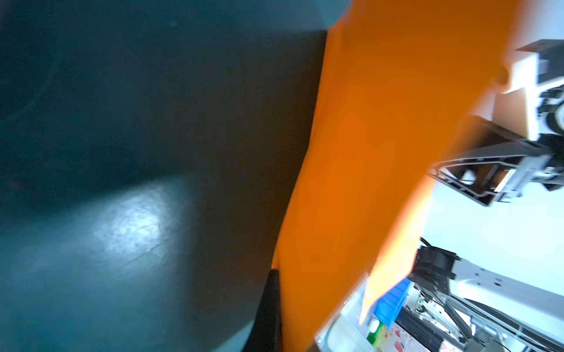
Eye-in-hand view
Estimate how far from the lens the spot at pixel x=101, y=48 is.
Depth: 8 cm.
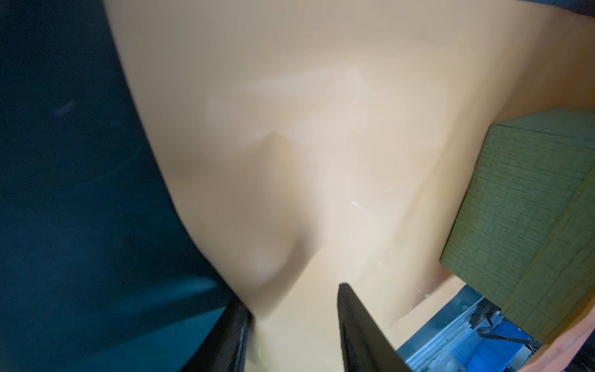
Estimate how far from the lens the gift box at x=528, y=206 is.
Depth: 13 cm.
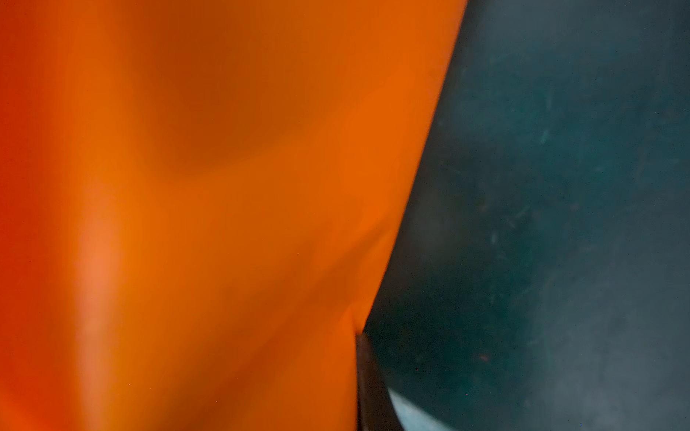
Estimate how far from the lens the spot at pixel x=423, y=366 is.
Depth: 9 cm.
